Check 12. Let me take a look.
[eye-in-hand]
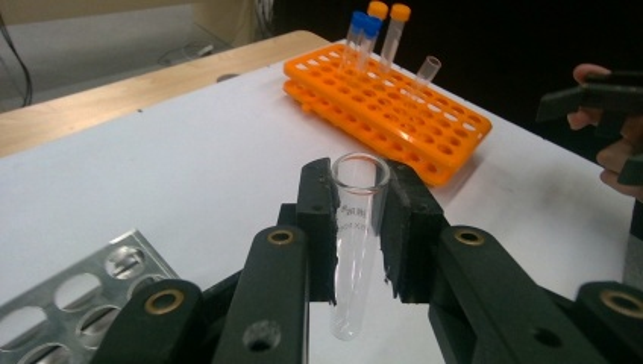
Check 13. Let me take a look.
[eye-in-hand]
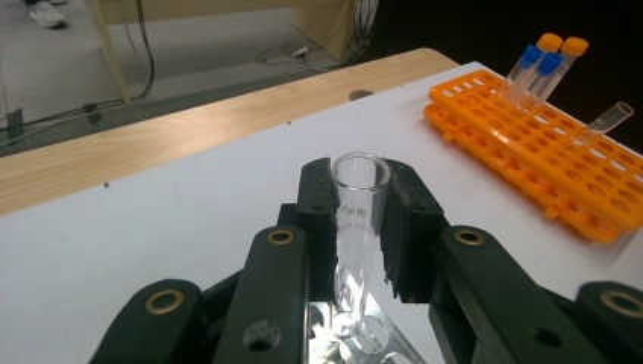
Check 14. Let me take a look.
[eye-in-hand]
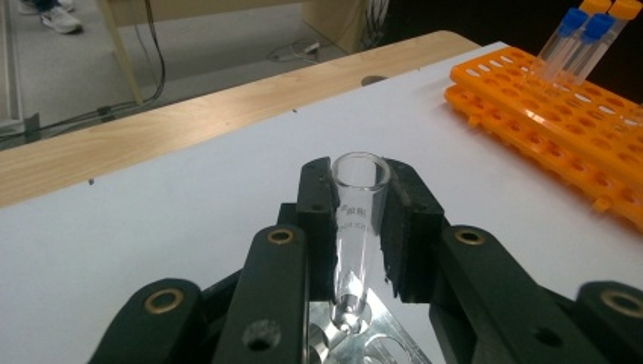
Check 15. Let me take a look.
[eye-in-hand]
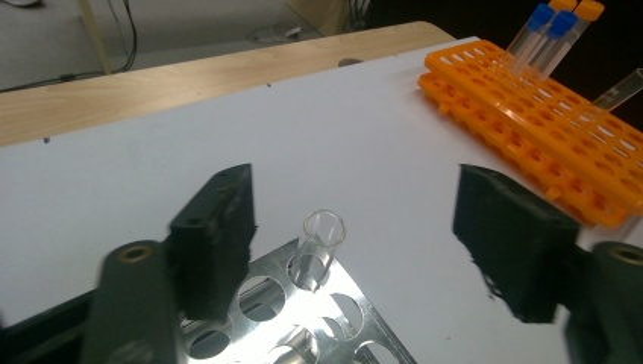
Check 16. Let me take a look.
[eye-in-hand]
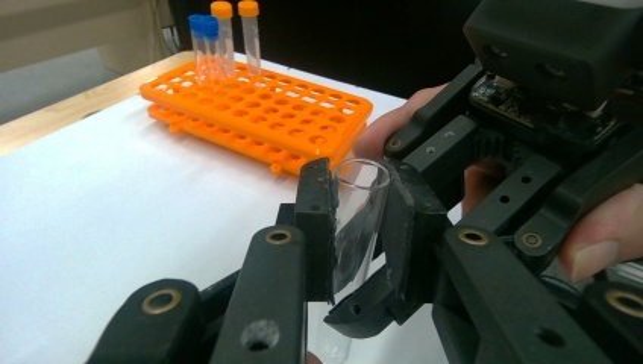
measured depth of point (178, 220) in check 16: 11.4 inches
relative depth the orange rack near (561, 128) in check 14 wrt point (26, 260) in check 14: 3.0 inches
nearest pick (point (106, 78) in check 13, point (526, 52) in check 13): point (526, 52) in check 13
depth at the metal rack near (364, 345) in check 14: 5.0 inches
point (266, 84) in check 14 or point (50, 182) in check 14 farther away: point (266, 84) in check 14
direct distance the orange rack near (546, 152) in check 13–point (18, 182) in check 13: 20.6 inches
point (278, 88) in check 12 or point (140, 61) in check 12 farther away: point (140, 61) in check 12
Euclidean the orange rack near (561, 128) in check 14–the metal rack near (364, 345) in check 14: 11.1 inches
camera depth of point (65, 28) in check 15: 60.6 inches
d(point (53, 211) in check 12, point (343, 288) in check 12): 10.8 inches
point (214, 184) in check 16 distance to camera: 12.9 inches
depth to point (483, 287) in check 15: 9.4 inches
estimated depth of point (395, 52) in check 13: 57.7 inches
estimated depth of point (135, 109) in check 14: 55.7 inches
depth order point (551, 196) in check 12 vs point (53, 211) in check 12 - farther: point (551, 196) in check 12
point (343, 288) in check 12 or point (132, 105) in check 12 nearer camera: point (343, 288) in check 12
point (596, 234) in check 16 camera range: 3.7 inches
